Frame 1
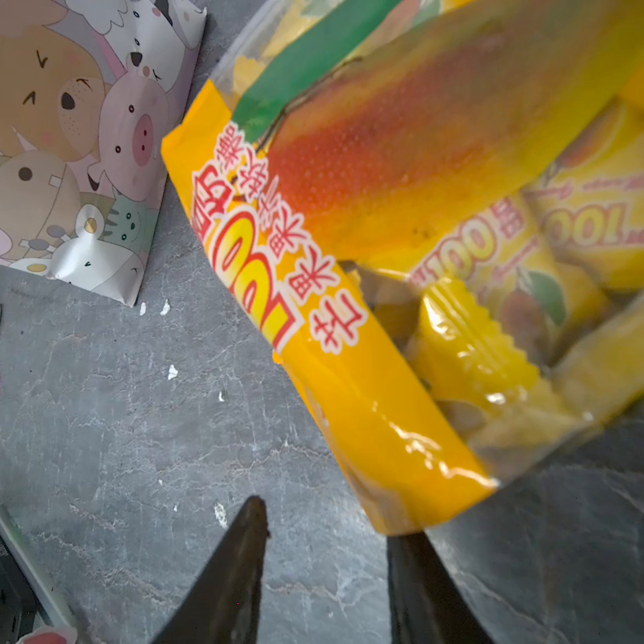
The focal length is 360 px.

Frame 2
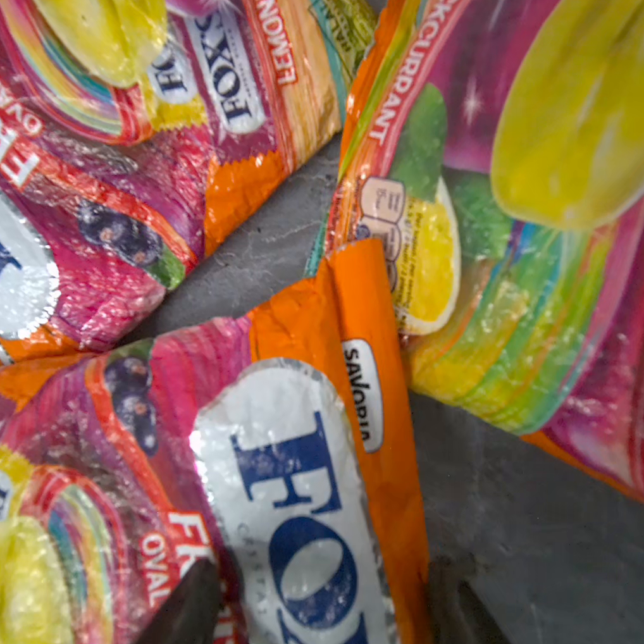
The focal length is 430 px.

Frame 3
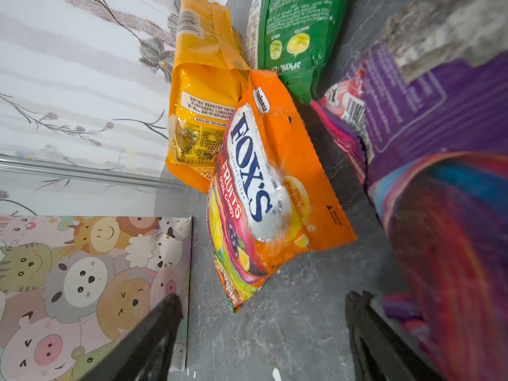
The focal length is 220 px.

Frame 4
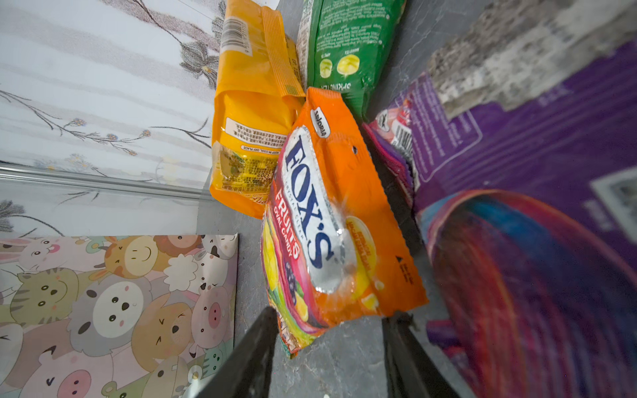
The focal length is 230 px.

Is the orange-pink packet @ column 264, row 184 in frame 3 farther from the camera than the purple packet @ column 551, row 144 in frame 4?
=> Yes.
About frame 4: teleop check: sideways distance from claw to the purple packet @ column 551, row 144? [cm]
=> right by 5.2
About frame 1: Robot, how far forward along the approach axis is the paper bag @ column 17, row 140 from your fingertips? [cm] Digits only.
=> 12.6
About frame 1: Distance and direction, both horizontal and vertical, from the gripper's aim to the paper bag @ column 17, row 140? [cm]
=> left by 14.1, then up by 7.7
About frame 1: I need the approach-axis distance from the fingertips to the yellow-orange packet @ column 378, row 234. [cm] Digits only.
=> 1.7
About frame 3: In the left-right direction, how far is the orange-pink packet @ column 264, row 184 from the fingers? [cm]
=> right by 0.4
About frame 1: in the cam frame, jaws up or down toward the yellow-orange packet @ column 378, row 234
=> up
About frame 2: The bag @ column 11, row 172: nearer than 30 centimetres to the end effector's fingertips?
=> Yes.
